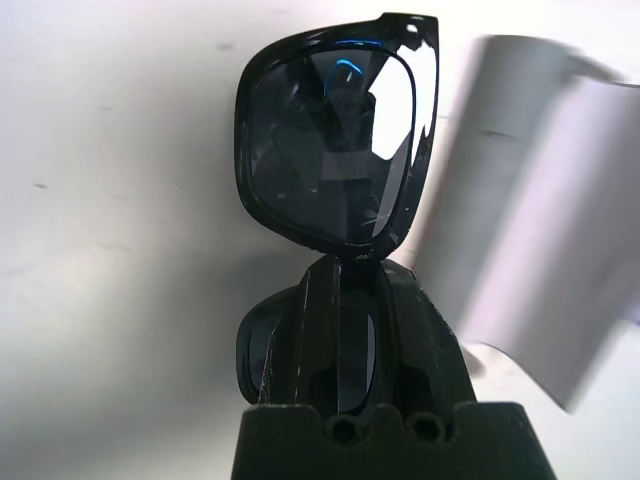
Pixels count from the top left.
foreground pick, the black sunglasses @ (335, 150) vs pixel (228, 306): black sunglasses @ (335, 150)
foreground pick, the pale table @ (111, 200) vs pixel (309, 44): pixel (309, 44)
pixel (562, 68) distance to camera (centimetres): 13.2
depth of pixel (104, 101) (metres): 0.111
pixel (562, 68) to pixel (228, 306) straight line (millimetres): 146
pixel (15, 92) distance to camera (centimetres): 10.3
